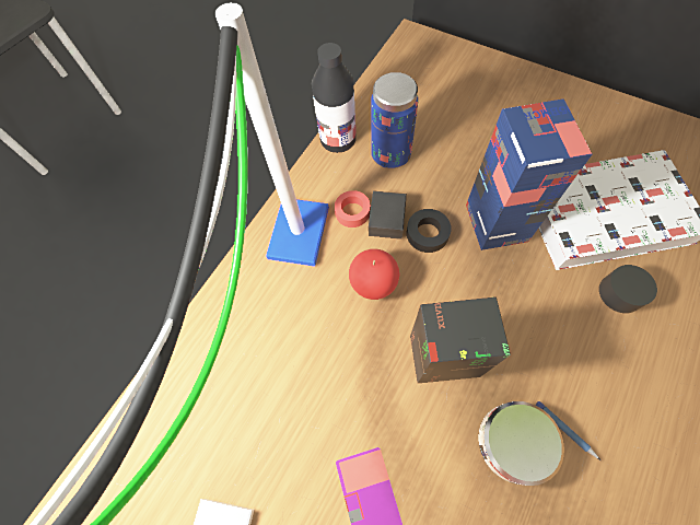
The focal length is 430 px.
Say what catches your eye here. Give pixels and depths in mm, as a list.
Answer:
- block [387, 214]: 596 mm
- book [621, 212]: 576 mm
- bottle [334, 101]: 582 mm

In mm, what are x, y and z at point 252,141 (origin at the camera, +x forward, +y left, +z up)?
(1736, 394, 487)

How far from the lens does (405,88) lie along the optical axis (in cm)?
55.1

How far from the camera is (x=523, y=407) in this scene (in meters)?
0.48

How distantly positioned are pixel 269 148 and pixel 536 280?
387mm

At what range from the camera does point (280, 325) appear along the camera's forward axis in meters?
0.57

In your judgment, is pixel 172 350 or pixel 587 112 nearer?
pixel 172 350

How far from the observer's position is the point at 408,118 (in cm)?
56.7

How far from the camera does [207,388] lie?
1.766 feet

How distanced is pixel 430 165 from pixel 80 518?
0.58 meters

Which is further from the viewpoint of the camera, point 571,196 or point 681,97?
point 681,97

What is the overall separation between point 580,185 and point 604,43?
0.31 metres

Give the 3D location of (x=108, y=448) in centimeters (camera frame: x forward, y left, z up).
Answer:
(25.0, 14.0, -10.8)

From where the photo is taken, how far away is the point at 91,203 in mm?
1645

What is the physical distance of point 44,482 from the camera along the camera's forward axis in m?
1.25

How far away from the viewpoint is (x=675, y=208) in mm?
576

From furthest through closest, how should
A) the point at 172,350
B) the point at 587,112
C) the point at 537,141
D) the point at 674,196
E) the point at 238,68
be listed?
the point at 587,112 → the point at 674,196 → the point at 537,141 → the point at 238,68 → the point at 172,350

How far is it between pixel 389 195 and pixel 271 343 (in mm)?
260
